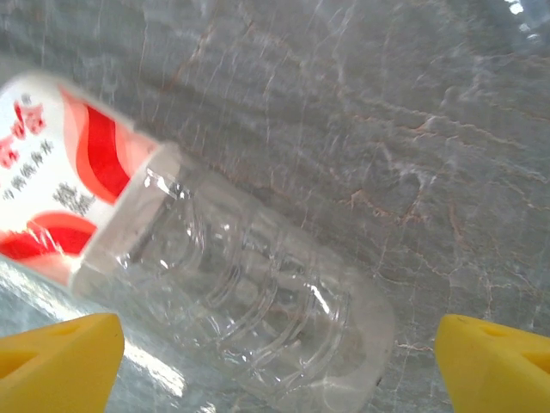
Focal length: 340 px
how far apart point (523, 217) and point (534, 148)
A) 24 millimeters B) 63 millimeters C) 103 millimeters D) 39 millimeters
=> D) 39 millimeters
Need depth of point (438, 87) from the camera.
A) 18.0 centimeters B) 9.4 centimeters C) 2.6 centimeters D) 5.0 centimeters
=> A) 18.0 centimeters
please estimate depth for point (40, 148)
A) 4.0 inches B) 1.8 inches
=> A) 4.0 inches
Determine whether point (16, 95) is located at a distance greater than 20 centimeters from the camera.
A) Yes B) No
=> B) No
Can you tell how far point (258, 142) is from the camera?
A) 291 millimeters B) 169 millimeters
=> B) 169 millimeters
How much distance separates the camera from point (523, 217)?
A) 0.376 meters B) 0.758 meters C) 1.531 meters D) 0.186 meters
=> D) 0.186 meters
